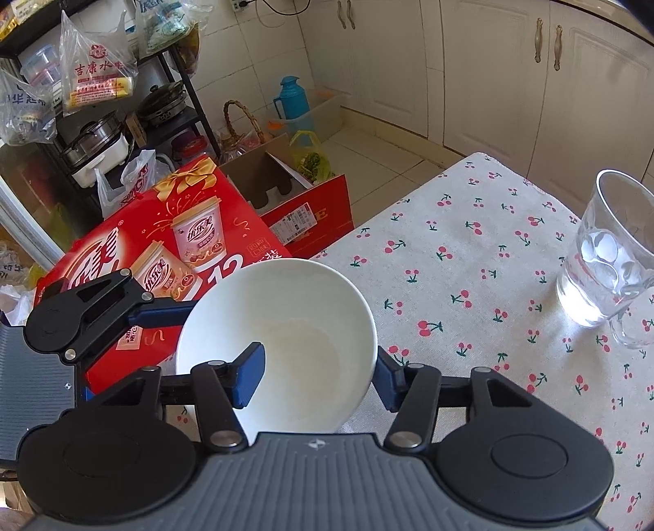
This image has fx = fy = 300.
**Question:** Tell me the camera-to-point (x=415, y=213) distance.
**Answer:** 25.7 centimetres

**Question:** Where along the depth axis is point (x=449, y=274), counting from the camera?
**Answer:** 21.6 centimetres

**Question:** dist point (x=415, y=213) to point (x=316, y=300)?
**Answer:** 14.7 centimetres

